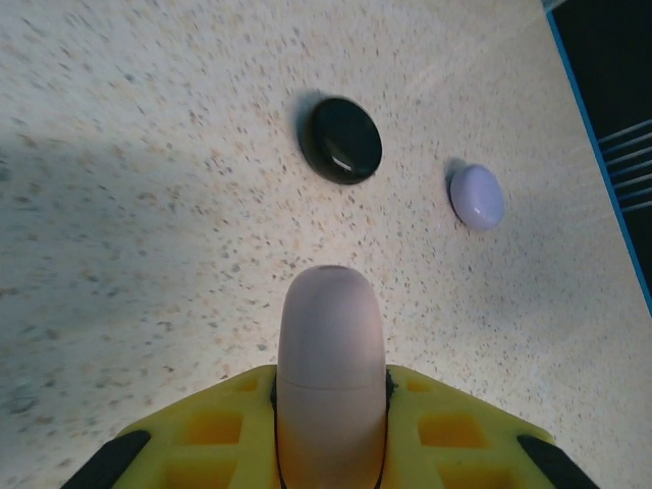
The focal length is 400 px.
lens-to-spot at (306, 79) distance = 227 millimeters
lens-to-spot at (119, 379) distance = 133 millimeters
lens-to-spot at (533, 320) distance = 318 millimeters
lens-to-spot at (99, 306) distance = 135 millimeters
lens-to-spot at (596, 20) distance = 592 millimeters
